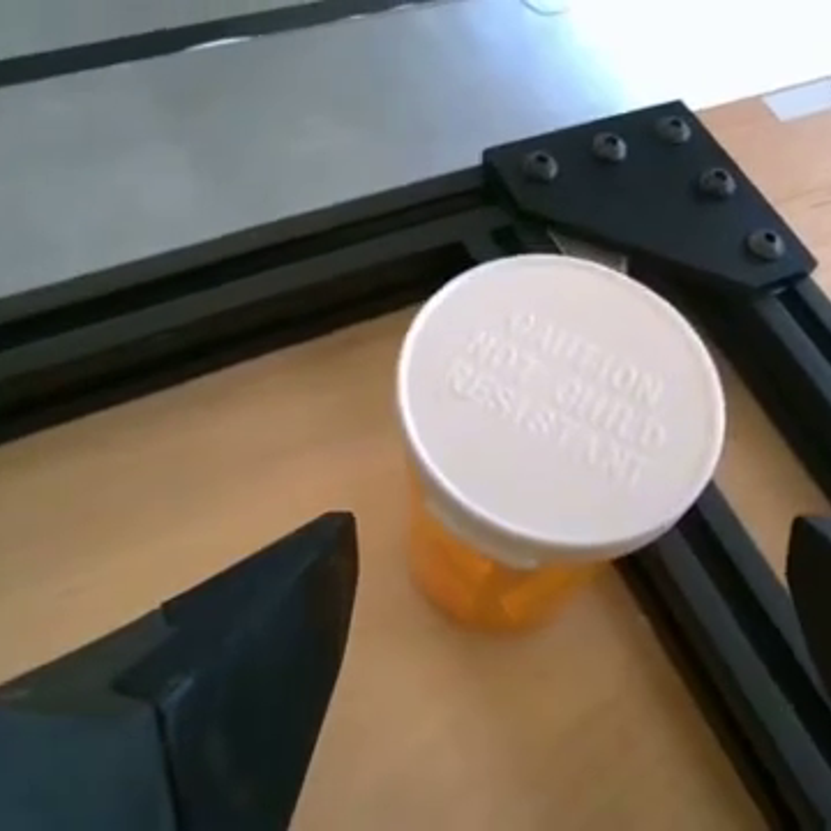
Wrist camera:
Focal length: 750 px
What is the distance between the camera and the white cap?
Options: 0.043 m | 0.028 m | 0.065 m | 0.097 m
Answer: 0.097 m
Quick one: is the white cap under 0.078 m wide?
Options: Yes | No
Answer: Yes
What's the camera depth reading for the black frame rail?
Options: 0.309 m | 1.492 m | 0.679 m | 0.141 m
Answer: 0.141 m
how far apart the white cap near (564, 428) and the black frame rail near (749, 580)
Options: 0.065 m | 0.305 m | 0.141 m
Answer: 0.065 m
